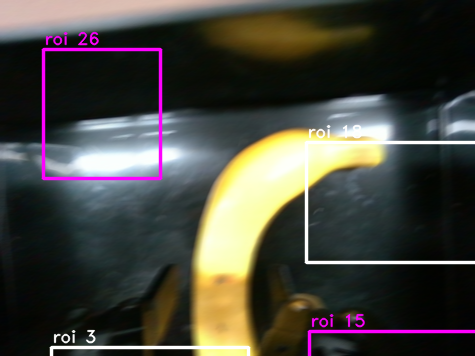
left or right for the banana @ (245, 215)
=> right
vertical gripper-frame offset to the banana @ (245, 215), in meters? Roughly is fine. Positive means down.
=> -0.05
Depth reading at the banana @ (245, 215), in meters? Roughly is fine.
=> 0.13
